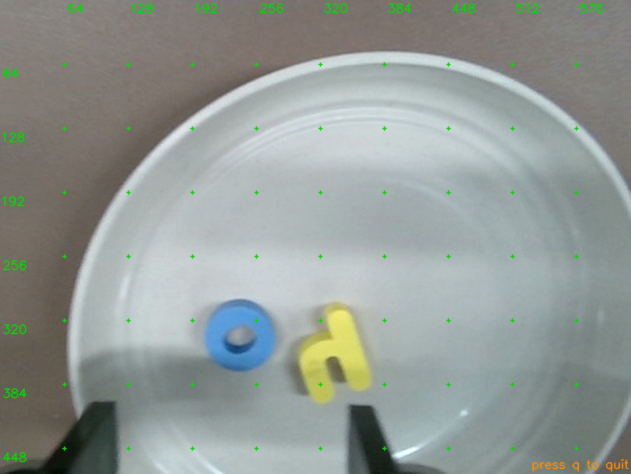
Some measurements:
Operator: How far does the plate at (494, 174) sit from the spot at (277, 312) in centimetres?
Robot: 9.1
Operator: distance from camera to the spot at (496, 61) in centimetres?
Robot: 19.2
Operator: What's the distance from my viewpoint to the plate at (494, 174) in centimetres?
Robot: 19.4
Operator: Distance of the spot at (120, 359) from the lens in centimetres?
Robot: 18.5
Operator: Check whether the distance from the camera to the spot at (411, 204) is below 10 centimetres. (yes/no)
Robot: No
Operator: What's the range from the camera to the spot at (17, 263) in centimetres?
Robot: 18.4
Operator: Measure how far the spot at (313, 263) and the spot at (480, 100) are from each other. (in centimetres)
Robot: 7.7
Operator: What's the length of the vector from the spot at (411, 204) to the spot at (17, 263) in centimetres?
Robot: 14.1
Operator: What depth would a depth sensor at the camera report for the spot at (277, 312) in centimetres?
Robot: 19.9
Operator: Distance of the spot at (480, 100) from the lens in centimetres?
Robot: 17.6
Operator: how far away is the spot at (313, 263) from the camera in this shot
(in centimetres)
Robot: 19.7
